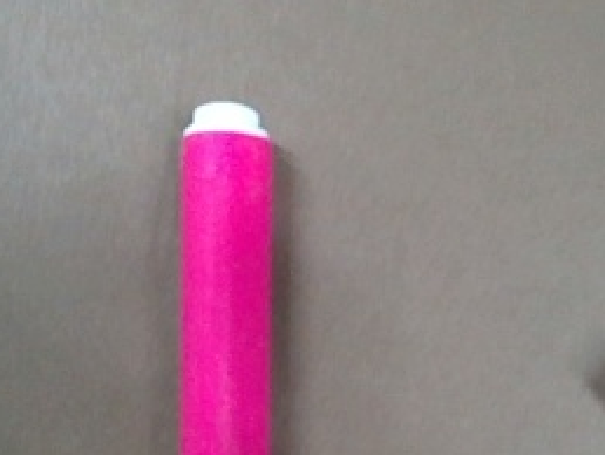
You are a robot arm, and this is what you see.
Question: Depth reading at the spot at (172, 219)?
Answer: 6.5 inches or so.

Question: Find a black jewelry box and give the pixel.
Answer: No black jewelry box in view, so I can't say.

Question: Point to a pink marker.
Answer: (228, 388)

